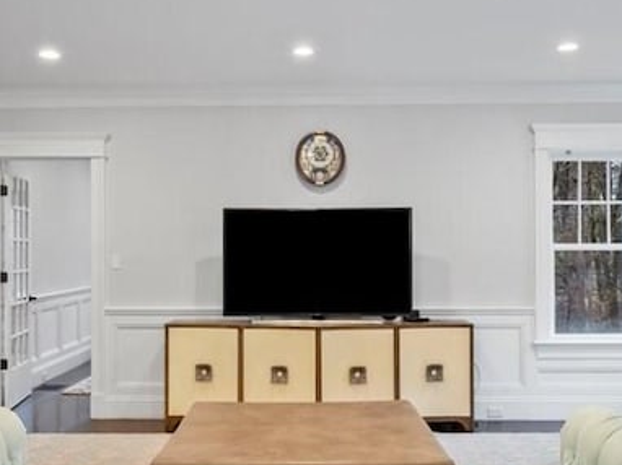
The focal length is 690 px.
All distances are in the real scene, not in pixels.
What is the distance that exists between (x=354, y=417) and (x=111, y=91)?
333 centimetres

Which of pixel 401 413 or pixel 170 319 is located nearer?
pixel 401 413

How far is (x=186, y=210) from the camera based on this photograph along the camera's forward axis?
540cm

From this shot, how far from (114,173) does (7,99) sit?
1.02 metres

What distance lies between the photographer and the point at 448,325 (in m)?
4.93

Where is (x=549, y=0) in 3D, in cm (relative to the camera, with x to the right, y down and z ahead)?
(119, -115, 348)

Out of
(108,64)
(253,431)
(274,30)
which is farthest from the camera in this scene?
(108,64)

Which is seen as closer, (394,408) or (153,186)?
(394,408)

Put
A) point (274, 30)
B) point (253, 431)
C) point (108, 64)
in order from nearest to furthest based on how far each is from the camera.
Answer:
point (253, 431) → point (274, 30) → point (108, 64)

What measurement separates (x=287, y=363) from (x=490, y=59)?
2.50 metres

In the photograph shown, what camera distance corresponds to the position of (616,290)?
5.45 m

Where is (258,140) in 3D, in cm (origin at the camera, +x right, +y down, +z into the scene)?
(-42, -72, 541)

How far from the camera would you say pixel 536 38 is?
4.12m

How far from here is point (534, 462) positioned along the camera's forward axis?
13.8ft

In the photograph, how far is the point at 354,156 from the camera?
5393 millimetres

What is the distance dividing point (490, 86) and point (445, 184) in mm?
812

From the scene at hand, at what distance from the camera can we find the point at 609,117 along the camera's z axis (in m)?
5.33

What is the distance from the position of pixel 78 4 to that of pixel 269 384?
9.18 ft

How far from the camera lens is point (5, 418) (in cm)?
218

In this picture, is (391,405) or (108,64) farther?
(108,64)

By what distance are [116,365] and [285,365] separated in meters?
1.43

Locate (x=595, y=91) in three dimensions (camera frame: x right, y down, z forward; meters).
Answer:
(2.16, -1.07, 5.31)

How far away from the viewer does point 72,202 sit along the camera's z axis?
25.7 feet
